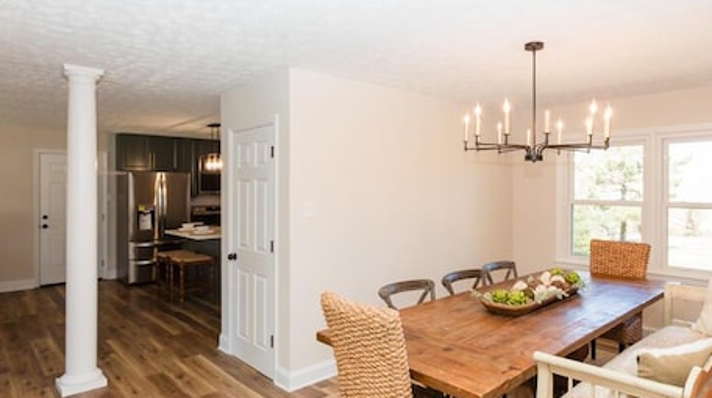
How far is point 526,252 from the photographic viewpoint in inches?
201

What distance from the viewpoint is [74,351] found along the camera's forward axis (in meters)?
3.50

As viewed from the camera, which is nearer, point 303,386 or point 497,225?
point 303,386

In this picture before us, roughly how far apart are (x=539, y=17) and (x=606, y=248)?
212 centimetres

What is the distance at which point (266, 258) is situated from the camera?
3.70 meters

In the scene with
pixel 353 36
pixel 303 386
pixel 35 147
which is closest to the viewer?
pixel 353 36

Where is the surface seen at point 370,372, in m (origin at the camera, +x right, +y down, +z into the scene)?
(0.06, 0.66, 1.79)

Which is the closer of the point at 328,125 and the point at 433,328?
the point at 433,328

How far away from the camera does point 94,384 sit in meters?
3.52

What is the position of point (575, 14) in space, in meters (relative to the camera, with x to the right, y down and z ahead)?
(1.11, -0.92, 2.39)

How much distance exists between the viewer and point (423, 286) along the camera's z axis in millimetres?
3007

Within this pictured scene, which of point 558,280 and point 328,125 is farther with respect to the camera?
point 328,125

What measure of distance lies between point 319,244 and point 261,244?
1.58 ft

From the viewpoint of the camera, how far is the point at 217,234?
20.7ft

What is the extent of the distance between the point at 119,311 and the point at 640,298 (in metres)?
5.37

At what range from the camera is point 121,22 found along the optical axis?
8.78 ft

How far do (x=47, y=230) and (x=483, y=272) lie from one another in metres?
6.46

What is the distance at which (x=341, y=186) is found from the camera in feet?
12.2

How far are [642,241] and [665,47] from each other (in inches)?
81.0

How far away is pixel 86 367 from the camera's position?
3.53 m

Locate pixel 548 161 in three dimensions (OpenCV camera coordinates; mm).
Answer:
(2030, -391, 4932)

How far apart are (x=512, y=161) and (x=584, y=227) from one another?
1052 millimetres

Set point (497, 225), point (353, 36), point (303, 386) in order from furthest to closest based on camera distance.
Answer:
1. point (497, 225)
2. point (303, 386)
3. point (353, 36)
